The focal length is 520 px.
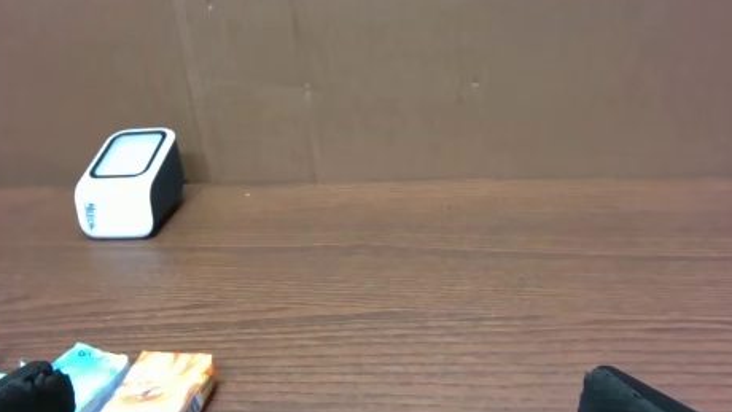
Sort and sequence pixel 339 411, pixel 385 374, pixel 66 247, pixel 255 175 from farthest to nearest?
pixel 255 175 → pixel 66 247 → pixel 385 374 → pixel 339 411

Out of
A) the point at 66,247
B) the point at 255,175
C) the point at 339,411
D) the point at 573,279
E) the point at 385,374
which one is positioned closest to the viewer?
the point at 339,411

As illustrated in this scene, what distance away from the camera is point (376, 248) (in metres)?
0.497

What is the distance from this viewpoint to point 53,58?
2.098 ft

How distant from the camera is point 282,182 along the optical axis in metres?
0.666

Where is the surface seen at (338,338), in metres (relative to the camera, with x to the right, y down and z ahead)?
(-0.021, 0.099, 0.386)

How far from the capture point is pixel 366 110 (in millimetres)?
609

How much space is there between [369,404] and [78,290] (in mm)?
308

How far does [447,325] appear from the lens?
390 mm

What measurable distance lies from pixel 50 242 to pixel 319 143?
0.329m

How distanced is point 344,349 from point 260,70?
36.9 centimetres

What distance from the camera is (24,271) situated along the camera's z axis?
0.503 meters

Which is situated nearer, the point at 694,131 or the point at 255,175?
the point at 694,131

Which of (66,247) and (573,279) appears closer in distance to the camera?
(573,279)

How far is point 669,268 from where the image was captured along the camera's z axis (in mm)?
436

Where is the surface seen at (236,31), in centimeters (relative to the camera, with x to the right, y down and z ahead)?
(-15.1, -20.3, 58.8)

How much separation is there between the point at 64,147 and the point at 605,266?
26.99 inches

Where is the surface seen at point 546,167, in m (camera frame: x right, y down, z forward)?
(0.208, -0.044, 0.610)

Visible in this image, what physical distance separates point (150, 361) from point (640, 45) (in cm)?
54.1

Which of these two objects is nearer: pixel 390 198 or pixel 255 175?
pixel 390 198

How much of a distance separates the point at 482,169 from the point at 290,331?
33.0cm

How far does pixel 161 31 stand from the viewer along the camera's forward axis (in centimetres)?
60.1

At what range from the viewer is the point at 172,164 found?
586 mm
